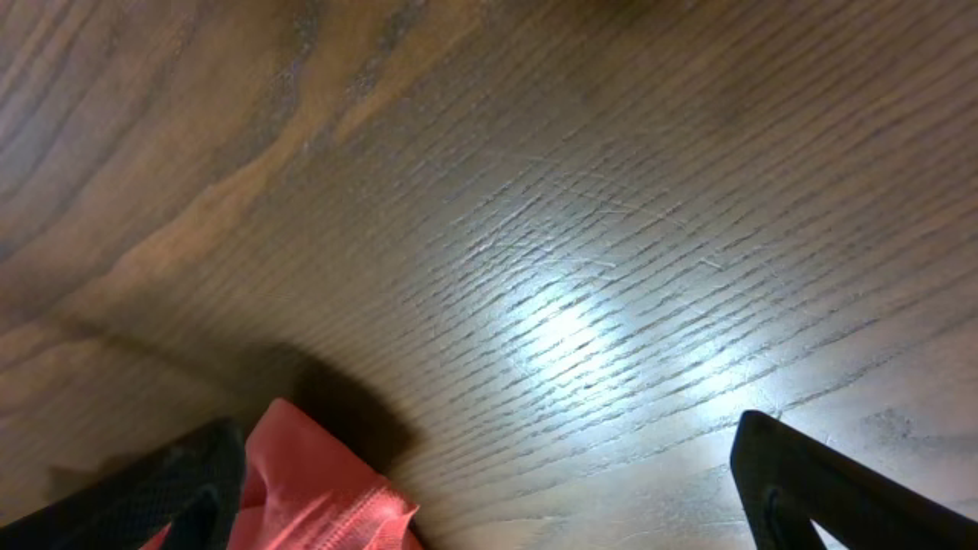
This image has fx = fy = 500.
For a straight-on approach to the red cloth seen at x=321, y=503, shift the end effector 2.4 inches to the left and 3.2 inches down.
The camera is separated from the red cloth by 7.2 inches.
